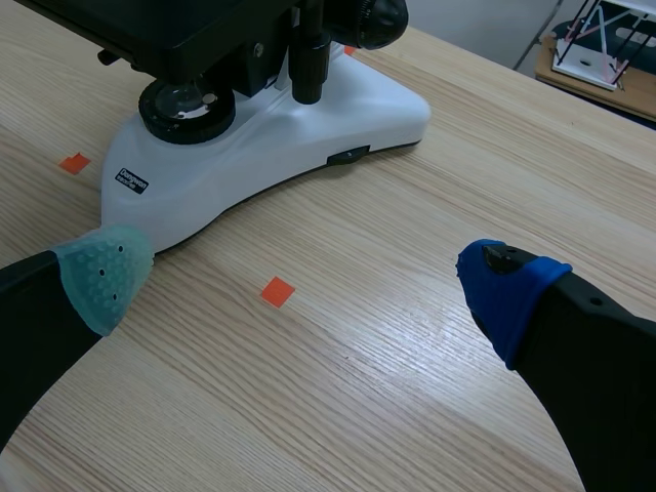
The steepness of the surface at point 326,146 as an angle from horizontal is 84 deg.
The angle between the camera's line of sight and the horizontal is 59 deg.
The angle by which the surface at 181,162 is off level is 20 deg.
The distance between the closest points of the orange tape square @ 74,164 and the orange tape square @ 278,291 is 0.197 metres.
